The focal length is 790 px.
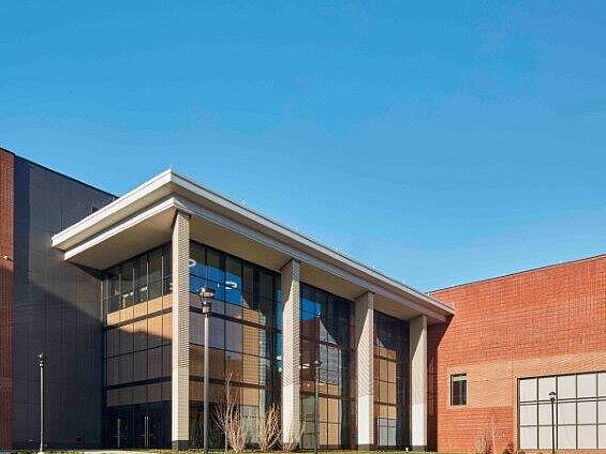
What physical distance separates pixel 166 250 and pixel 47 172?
9.37 meters

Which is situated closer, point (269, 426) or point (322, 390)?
point (269, 426)

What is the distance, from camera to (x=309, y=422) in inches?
2044

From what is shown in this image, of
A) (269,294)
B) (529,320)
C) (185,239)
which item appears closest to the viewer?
(185,239)

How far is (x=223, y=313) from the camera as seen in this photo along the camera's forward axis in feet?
150

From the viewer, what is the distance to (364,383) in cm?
5680

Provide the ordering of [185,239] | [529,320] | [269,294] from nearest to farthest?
[185,239] → [269,294] → [529,320]

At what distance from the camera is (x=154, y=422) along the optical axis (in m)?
43.3

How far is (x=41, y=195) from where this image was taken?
46302 millimetres

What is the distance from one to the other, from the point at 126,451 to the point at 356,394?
72.6 feet

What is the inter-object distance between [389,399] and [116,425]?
24.3 meters

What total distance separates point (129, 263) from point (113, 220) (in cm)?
520

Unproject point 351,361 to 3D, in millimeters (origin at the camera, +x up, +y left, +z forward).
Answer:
(-9834, -3495, 57535)

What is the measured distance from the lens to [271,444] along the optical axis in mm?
46723

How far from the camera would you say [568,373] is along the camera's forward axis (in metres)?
56.7

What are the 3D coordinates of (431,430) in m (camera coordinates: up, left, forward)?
(-16.93, -10.62, 65.59)

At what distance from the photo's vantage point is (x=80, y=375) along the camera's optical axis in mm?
46539

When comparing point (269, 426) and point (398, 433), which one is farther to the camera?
point (398, 433)

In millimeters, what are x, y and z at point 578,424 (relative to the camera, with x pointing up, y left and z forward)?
(-13841, -19227, 55756)

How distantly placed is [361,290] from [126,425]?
65.3 ft

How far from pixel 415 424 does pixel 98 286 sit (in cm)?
2937

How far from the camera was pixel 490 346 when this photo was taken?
204ft
